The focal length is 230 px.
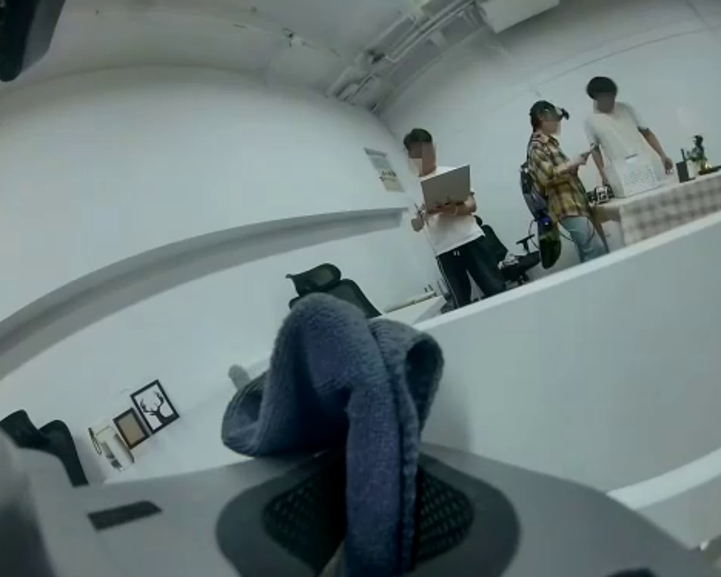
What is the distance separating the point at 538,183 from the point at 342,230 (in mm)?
1502

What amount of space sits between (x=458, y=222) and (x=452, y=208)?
14.1cm

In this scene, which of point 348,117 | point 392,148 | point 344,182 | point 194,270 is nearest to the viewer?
point 194,270

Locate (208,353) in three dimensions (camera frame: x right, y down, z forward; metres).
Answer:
(-0.759, 0.296, 1.030)

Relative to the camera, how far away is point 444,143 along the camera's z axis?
2.582m

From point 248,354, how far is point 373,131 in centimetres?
280.7

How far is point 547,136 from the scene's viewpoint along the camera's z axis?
1.245 m

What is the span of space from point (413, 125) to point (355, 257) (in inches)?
85.23

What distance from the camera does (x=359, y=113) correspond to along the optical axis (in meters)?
2.607

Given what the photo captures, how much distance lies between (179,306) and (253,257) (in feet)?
1.654

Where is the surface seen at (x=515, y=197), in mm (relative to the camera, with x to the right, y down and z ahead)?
(1681, -1071, 2253)

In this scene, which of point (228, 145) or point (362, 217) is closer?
point (228, 145)

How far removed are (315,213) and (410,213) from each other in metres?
1.521

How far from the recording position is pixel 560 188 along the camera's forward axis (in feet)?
3.932

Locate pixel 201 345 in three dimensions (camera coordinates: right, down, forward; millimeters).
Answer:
(-793, 255, 1022)

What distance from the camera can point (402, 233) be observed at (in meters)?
2.514

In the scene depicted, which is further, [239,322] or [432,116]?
[432,116]

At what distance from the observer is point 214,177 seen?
1211 millimetres

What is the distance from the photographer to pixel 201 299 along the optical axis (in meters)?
1.095

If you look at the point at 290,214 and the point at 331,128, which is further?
the point at 331,128

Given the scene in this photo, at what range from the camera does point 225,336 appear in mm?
1115

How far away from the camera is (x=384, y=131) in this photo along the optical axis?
286.8 centimetres

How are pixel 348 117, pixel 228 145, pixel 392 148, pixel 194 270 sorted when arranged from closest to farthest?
pixel 194 270
pixel 228 145
pixel 348 117
pixel 392 148
